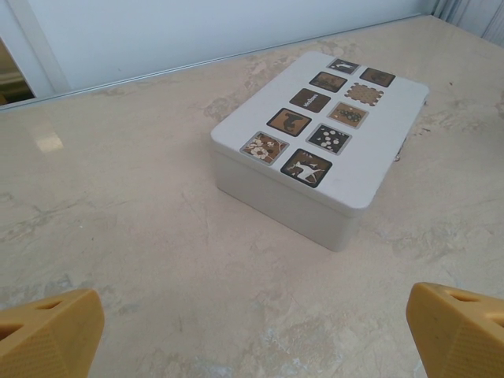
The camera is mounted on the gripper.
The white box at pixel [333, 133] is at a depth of 329 millimeters.
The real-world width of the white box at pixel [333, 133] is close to 174 millimeters.
